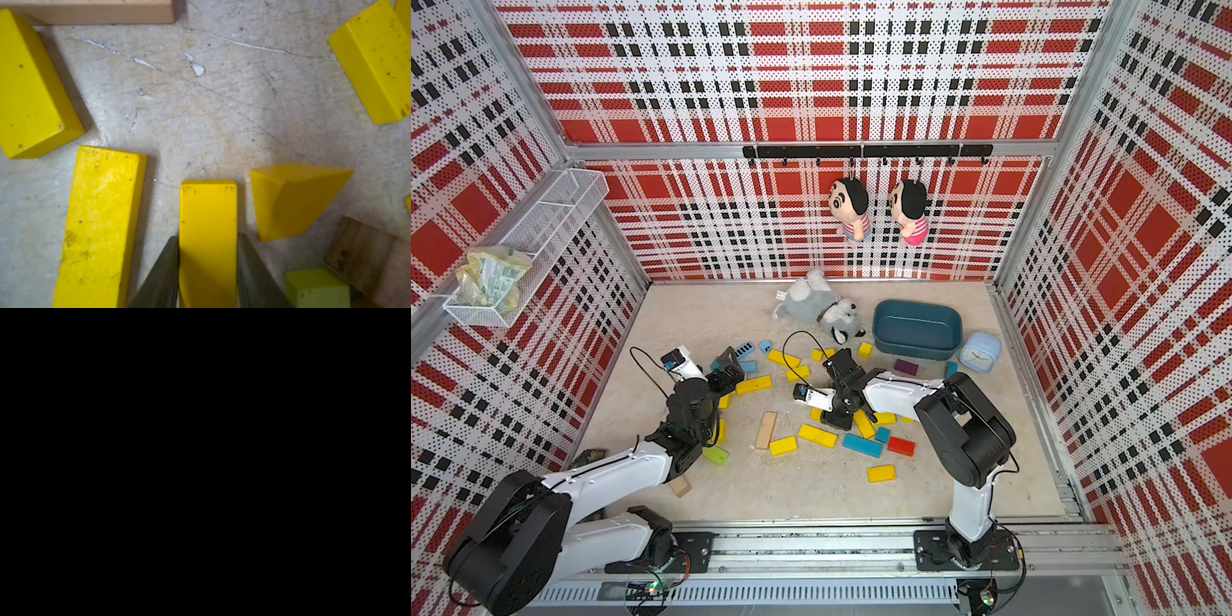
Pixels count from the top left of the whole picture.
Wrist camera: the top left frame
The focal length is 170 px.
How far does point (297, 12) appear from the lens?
108mm

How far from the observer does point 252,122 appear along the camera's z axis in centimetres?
10.4

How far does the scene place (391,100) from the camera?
96mm

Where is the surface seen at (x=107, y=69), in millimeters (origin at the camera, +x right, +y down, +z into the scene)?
(-56, -45, 98)

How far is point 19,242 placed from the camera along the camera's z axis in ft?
0.31

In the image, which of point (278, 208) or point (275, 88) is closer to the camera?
point (278, 208)

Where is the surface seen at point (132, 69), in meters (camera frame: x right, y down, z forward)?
(-0.042, -0.046, 0.099)

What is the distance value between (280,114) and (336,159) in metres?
0.04

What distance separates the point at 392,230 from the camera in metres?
0.11

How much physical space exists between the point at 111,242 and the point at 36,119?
0.216ft

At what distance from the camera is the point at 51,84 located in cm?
8.7

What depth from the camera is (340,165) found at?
10.9 centimetres

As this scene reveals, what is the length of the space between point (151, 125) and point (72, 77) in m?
0.05

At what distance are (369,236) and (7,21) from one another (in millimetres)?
205

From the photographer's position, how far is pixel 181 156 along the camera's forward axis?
0.331 ft
